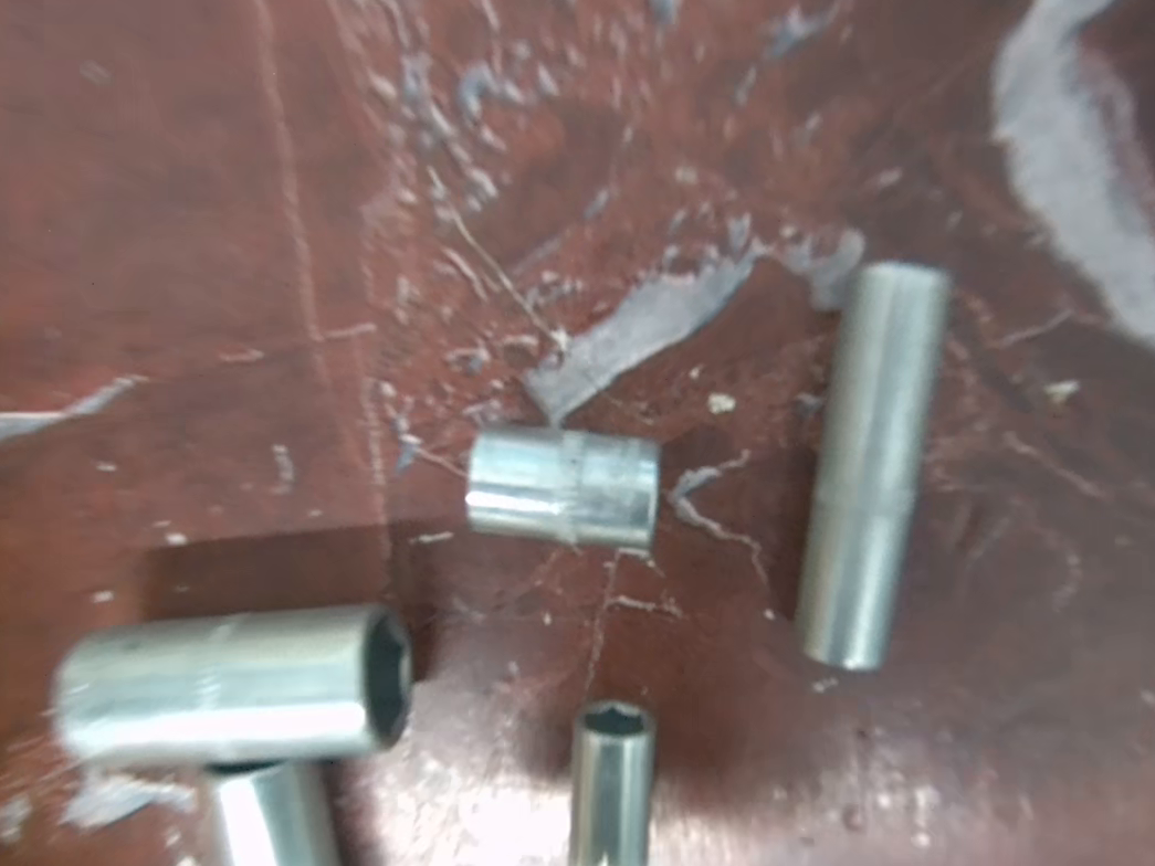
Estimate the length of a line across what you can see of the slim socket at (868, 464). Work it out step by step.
Real size ≈ 1.2 cm
Edges: (819, 457), (919, 473)
Size in pixels = √((919 - 819)² + (473 - 457)²) = 101 px
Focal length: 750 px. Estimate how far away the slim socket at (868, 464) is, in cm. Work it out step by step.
Distance = focal length × real size / size in pixels = 750 × 1.2 / 101 = 8.9 cm
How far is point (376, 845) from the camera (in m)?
0.126
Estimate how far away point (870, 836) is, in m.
0.114
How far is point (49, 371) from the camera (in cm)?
11.6
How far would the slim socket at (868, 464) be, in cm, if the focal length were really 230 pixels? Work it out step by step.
Distance = focal length × real size / size in pixels = 230 × 1.2 / 101 = 2.7 cm
